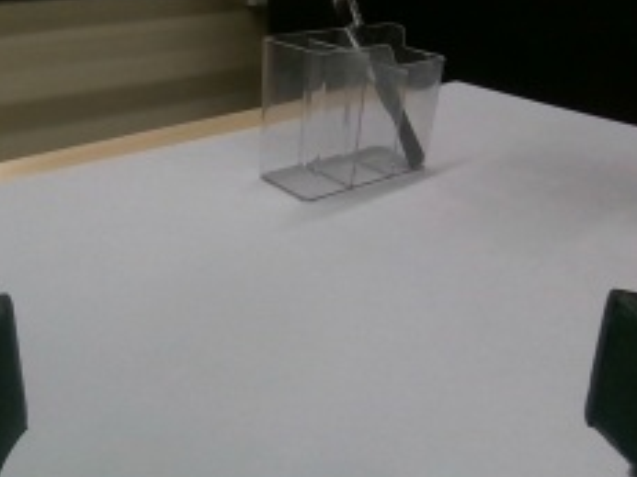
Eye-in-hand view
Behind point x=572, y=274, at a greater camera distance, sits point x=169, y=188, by 61 millimeters.
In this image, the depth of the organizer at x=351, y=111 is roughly 410 millimeters.
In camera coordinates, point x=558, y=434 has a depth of 245 millimeters.
